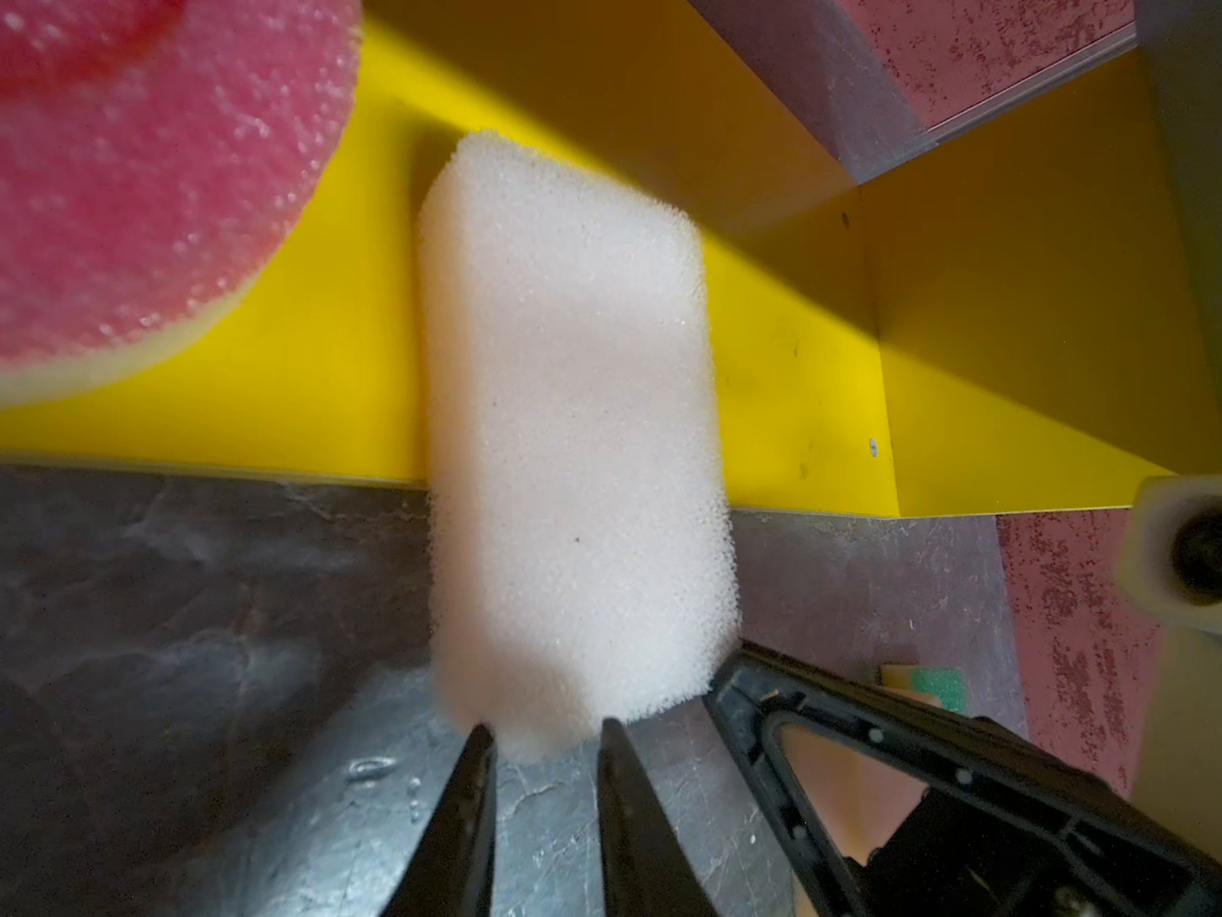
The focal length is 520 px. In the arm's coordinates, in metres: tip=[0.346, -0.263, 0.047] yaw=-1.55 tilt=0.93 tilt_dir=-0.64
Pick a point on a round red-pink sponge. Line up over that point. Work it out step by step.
Round red-pink sponge: at (21, 199)
Going straight down, the gripper lands at: (539, 751)
Error right in the image: about -0.077 m
Error up in the image: about 0.065 m
Image right, in the arm's axes = (cos(yaw), sin(yaw)) = (cos(-1.55), sin(-1.55)) = (0.021, -1.000)
Image up, in the arm's axes = (-sin(yaw), cos(yaw)) = (1.000, 0.021)
Move = error right * image right + error up * image up = -0.077 * (0.021, -1.000) + 0.065 * (1.000, 0.021) = (0.063, 0.078) m
Target = tip + move = (0.346, -0.263) + (0.063, 0.078) = (0.409, -0.185) m
Distance to move = sqrt(0.063^2 + 0.078^2) = 0.100 m
Lined up before moving (within 0.02 m)? 0.100 >= 0.02, so no
